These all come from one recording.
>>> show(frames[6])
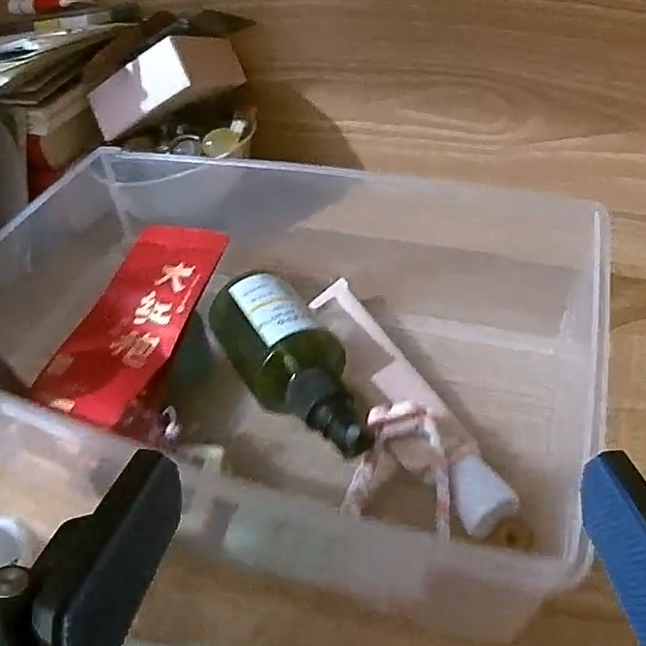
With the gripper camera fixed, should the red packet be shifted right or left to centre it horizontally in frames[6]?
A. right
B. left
A.
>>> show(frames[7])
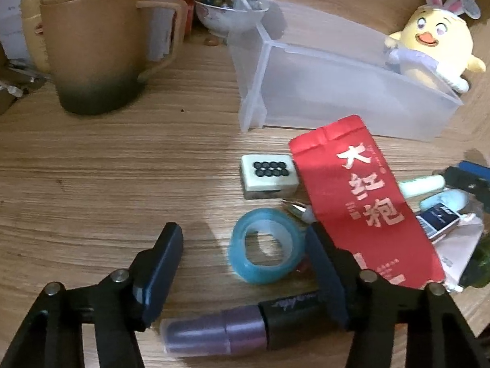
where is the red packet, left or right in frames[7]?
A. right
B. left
A.
